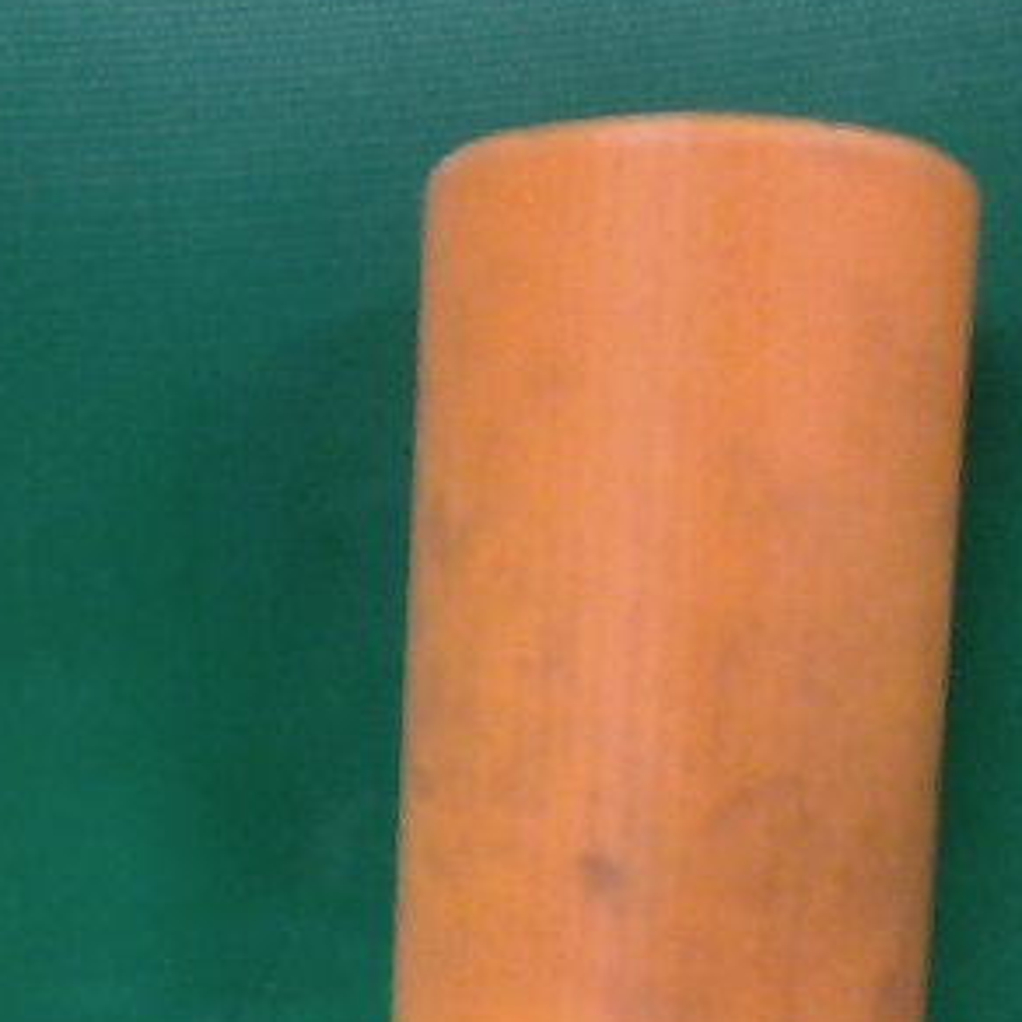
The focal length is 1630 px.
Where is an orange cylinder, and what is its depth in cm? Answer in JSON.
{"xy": [694, 327], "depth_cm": 12.1}
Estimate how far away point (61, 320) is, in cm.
15.9
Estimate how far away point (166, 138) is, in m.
0.16
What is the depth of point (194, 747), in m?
0.16
